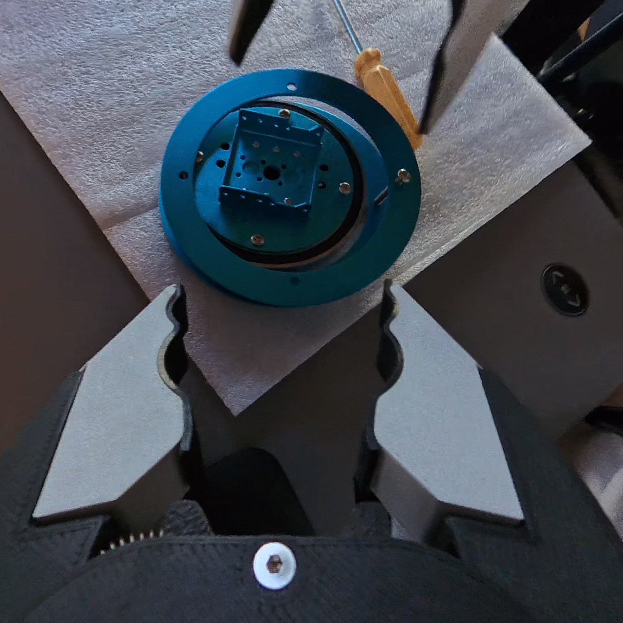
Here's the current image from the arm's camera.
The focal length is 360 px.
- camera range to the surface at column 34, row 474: 6.2 cm
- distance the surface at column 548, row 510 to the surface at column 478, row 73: 29.5 cm
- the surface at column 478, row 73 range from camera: 26.5 cm
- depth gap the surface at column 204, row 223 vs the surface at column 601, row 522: 9.7 cm
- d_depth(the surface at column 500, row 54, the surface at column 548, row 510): 21.4 cm
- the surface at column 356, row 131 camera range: 19.4 cm
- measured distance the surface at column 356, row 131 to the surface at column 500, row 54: 16.9 cm
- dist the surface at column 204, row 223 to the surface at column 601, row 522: 15.5 cm
